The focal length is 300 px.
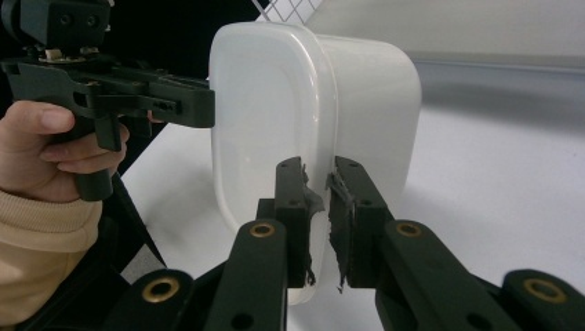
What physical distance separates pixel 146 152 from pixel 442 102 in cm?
42.9

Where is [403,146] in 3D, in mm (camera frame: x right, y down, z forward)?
(63, -10, 169)

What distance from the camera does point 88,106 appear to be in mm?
167

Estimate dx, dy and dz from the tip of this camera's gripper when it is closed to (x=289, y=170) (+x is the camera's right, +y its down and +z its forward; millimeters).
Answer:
(-10, -5, -8)

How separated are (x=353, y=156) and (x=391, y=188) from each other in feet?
0.160

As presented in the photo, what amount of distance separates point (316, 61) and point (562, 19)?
0.204 m

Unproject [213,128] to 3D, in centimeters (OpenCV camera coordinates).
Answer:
(-5.3, -2.4, 20.1)

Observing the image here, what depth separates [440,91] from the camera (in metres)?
0.240

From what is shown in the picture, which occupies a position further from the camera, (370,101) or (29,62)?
(29,62)

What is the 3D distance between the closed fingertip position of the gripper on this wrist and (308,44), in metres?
0.052

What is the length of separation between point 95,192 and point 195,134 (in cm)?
19.9

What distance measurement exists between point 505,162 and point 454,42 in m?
0.115

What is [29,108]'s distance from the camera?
170mm

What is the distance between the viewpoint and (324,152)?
0.115 metres

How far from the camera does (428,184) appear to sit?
0.678 ft

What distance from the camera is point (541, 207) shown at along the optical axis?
16.4 cm

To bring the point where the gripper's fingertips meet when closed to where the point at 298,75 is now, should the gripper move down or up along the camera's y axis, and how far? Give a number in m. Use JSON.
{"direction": "up", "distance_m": 0.042}

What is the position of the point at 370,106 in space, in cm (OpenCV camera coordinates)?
(3.6, -2.6, 13.6)

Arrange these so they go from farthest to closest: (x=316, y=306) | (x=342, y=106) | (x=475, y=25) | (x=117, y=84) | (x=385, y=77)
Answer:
(x=475, y=25)
(x=316, y=306)
(x=117, y=84)
(x=385, y=77)
(x=342, y=106)

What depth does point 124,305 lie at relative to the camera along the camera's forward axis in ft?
0.171

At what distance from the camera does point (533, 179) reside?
0.173m

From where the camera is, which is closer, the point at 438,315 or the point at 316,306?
the point at 438,315

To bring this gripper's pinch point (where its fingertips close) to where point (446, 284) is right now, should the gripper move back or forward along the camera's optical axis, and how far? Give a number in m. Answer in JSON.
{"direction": "back", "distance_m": 0.059}

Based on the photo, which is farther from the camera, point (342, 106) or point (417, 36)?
point (417, 36)

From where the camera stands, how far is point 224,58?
0.176 meters

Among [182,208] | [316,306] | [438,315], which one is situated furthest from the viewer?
[182,208]

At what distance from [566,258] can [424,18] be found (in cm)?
22.5
